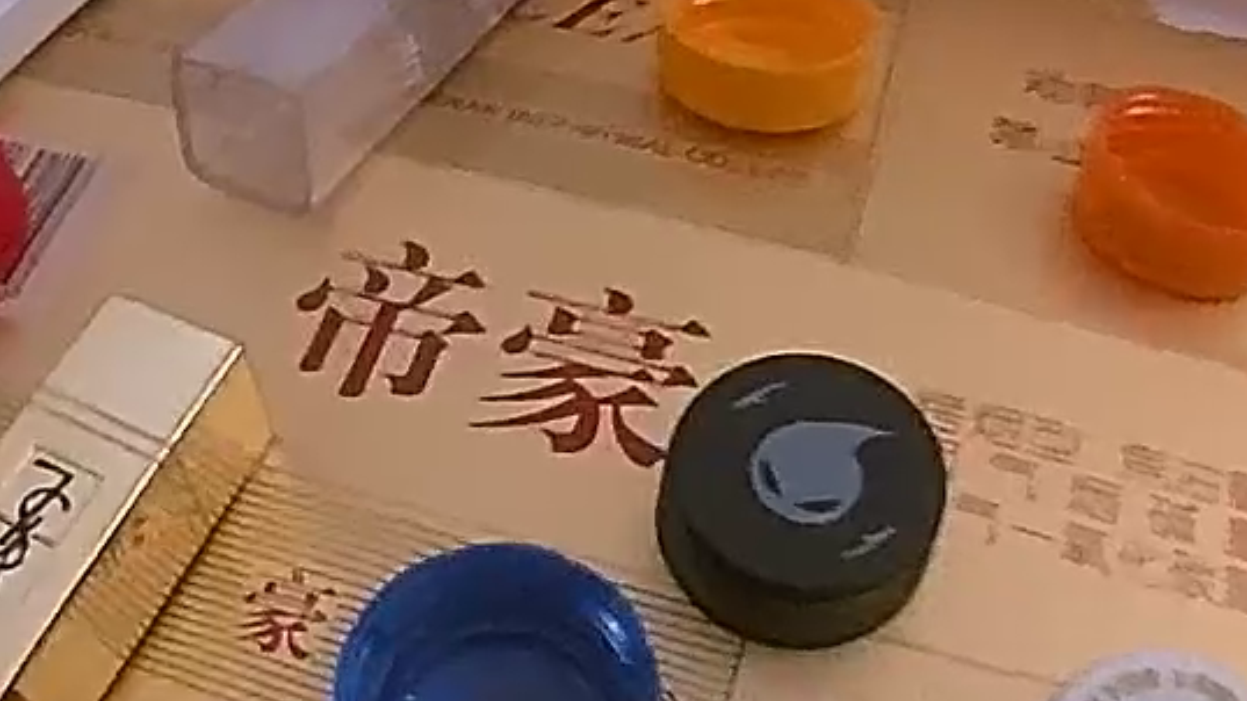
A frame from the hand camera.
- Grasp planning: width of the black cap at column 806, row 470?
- 28 millimetres.
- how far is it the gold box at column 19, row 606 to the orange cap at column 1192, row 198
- 150 millimetres.
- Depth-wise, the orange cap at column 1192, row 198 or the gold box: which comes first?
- The gold box.
